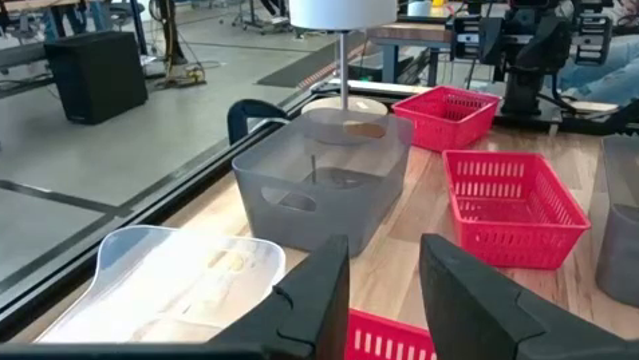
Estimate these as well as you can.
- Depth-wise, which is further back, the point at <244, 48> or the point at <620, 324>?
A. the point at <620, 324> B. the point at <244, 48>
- B. the point at <244, 48>
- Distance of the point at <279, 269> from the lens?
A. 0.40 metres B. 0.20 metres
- A. 0.40 metres
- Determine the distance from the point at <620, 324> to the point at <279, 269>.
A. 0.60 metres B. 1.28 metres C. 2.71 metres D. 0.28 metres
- D. 0.28 metres
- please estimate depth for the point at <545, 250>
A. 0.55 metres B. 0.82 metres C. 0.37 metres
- C. 0.37 metres
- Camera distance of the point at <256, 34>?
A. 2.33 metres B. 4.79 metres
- B. 4.79 metres
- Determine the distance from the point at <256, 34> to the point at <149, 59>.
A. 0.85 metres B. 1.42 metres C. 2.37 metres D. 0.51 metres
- B. 1.42 metres
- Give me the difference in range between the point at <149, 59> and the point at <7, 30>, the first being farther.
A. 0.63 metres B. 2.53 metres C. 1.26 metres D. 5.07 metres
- A. 0.63 metres
